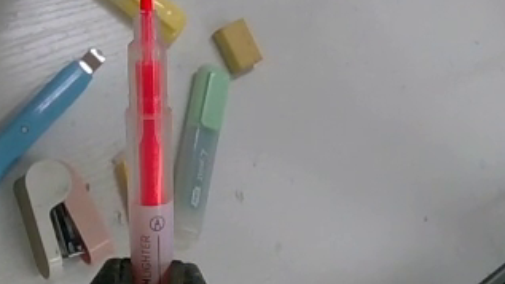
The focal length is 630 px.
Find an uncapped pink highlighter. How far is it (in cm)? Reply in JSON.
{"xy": [150, 157], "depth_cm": 13.0}
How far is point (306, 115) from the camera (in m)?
0.463
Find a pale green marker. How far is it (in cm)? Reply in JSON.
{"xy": [199, 145], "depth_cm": 40.5}
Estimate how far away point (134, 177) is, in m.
0.134
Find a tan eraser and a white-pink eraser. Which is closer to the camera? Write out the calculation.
Tan eraser: pixel (238, 47), depth ~ 42.9 cm
White-pink eraser: pixel (62, 220), depth ~ 34.9 cm
Comparison: 34.9 < 42.9
Answer: white-pink eraser
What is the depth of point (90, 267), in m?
0.372
